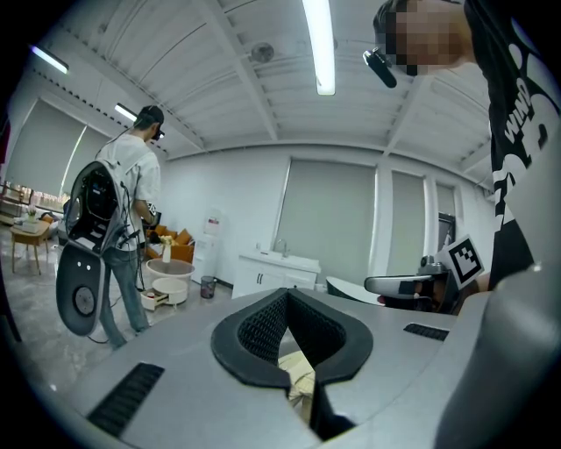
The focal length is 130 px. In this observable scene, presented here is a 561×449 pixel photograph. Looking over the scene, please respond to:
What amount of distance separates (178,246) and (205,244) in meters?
0.559

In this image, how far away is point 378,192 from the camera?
1.859 m

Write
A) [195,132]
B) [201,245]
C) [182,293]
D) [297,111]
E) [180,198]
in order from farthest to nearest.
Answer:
[180,198], [195,132], [201,245], [297,111], [182,293]

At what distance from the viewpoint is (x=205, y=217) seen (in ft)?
6.635

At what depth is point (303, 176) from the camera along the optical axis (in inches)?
87.52

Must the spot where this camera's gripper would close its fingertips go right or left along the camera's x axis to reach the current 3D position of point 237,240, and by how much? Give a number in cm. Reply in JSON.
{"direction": "left", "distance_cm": 81.2}

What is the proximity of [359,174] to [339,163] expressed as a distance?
15.85 inches

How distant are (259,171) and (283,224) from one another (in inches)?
41.23

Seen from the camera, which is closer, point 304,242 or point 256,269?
point 256,269

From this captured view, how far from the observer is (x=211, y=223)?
2.042 metres

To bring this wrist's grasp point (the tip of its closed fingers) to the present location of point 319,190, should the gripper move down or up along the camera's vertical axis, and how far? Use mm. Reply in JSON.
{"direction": "up", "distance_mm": 600}

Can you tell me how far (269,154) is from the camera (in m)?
2.292

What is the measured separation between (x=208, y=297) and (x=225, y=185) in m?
1.964

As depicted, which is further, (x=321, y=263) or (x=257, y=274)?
(x=321, y=263)

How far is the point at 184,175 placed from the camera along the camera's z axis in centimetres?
275.5

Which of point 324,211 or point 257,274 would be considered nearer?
point 257,274

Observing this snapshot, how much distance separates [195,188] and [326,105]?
2946 millimetres

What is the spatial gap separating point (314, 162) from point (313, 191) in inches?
22.26

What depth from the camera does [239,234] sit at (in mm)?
2170

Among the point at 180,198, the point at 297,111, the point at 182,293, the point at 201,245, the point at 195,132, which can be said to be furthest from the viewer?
the point at 180,198

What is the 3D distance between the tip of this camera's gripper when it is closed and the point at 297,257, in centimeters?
190.6

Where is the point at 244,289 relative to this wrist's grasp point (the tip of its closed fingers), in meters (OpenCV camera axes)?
(-0.499, 0.770, 1.398)

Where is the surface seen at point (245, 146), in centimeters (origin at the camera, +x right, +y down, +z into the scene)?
(-79.5, -157.7, 244.4)

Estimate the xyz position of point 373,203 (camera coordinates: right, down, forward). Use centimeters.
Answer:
(145.9, -33.7, 192.1)

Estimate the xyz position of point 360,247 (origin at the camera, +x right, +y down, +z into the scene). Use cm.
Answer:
(117.8, 37.5, 187.6)

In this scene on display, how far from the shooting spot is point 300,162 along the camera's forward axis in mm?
2280

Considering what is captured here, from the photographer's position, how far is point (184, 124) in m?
1.904
